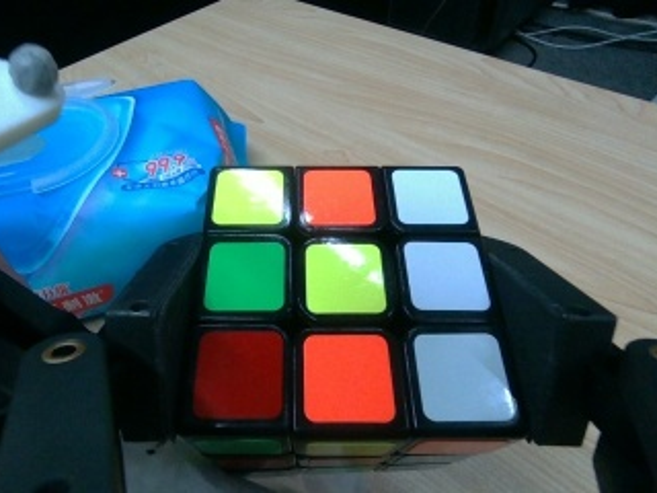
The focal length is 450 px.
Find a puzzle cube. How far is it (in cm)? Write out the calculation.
Location: (348, 298)
Endpoints: (198, 318), (499, 318)
Size in pixels = 499 − 198 = 301 px
True size ≈ 5.9 cm
Depth = focal length × true size / size in pixels = 450 × 5.9 / 301 = 8.8 cm
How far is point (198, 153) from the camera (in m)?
0.22
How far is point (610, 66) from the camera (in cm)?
147.7
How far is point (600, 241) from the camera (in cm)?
24.4
